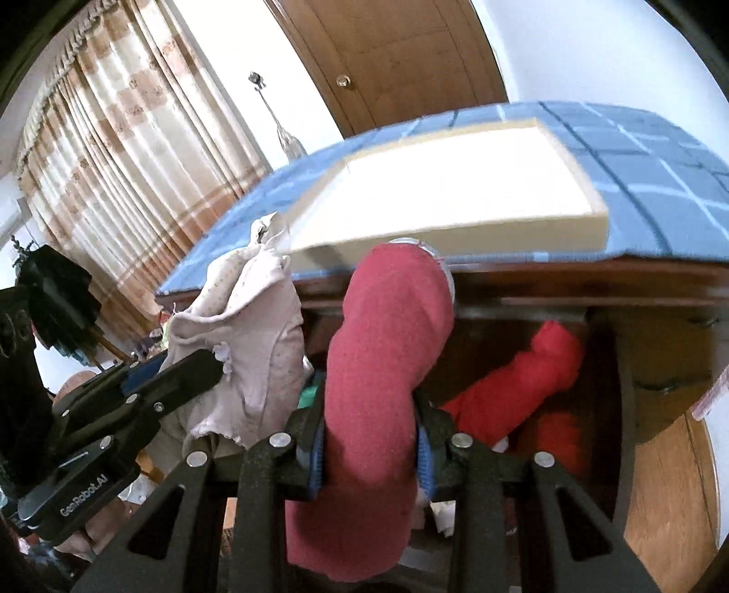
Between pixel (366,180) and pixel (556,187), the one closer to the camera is pixel (556,187).
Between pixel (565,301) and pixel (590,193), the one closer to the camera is pixel (590,193).
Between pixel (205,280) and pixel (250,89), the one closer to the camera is pixel (205,280).
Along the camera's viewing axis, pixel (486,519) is 4.6 centimeters out.
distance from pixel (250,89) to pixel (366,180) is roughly 130.1 centimeters
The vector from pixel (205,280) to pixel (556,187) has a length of 46.8 centimeters.
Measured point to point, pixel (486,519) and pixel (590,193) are 21.8 centimeters apart.
